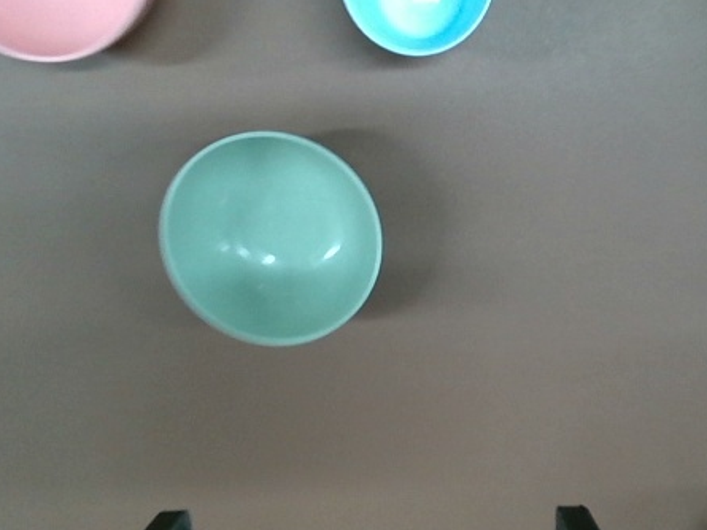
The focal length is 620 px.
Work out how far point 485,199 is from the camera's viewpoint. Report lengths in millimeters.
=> 414 millimeters.
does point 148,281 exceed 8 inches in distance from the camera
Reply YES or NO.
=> YES.
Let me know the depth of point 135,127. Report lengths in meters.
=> 0.429 meters.
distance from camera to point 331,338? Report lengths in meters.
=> 0.458 meters.
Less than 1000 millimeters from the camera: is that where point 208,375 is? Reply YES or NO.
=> YES.
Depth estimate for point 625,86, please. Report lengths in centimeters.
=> 38.0 centimeters.
